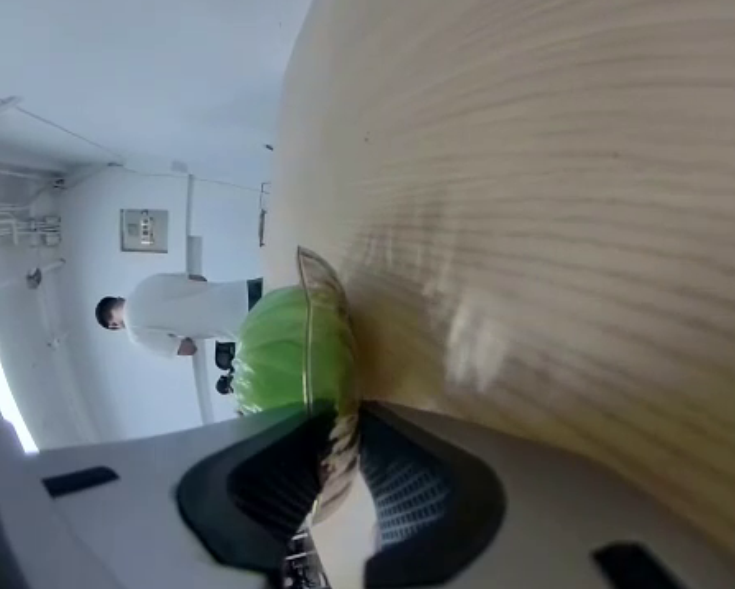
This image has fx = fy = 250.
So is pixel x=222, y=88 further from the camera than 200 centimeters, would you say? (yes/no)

No

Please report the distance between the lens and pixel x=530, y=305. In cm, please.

6.8 centimeters

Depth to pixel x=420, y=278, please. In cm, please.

11.3 centimeters

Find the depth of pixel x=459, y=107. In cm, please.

8.5 centimeters

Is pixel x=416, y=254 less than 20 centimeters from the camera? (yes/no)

Yes

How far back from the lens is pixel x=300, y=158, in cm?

34.0 centimeters

